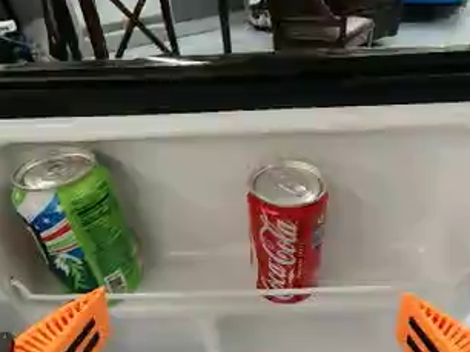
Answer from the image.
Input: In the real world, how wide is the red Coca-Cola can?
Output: Roughly 5.1 cm
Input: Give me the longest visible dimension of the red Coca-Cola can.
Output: Roughly 9.6 cm
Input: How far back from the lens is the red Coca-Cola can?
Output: Roughly 24.4 cm
